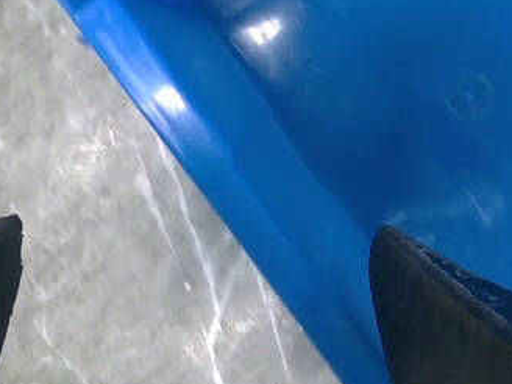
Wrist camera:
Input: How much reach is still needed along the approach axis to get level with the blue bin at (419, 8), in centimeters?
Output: About 10.7 centimeters.
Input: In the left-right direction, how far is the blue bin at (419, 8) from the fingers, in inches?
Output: Estimate: 3.1 inches to the right.
